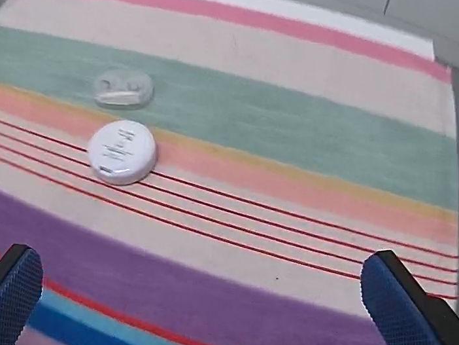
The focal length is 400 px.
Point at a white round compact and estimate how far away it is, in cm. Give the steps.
Position in the image: (123, 151)
Edge pixels: (89, 159), (155, 146)
Apparent size = sqrt((155 - 89)^2 + (159 - 146)^2) = 67 px
Actual size: about 5.5 cm
Distance = focal length * actual size / apparent size = 400 * 5.5 / 67 = 32.8 cm
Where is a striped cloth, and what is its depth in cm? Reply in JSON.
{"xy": [203, 296], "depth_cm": 26.7}
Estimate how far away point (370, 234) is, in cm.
29.1
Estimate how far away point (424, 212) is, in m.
0.299
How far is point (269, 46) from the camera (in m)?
0.421
